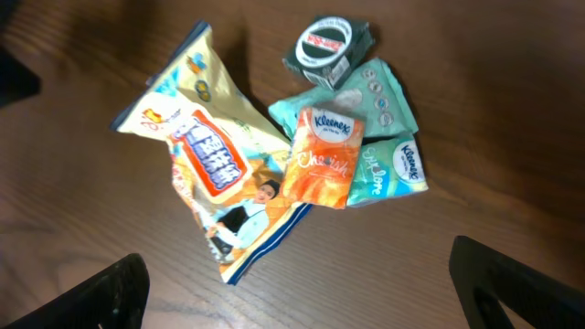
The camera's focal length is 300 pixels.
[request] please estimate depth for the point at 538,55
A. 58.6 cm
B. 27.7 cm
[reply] B.
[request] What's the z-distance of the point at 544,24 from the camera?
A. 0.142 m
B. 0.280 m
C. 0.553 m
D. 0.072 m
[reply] B.
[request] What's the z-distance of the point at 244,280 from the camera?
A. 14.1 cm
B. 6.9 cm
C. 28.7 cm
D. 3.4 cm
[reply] C.
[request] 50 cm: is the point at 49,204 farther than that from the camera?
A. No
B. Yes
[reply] A.
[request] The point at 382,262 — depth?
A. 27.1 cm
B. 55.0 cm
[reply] A.
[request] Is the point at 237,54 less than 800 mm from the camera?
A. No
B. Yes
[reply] B.
